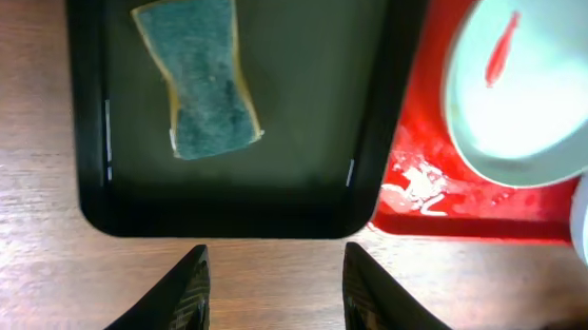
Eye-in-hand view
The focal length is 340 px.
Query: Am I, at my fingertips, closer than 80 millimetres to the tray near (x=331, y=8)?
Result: no
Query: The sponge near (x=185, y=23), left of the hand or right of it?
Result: left
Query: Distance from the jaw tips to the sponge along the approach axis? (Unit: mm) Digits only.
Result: 123
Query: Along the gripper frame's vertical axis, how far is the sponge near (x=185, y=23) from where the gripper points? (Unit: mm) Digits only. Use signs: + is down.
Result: -48
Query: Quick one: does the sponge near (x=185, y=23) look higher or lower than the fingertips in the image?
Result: higher
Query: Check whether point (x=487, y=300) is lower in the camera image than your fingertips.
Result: yes
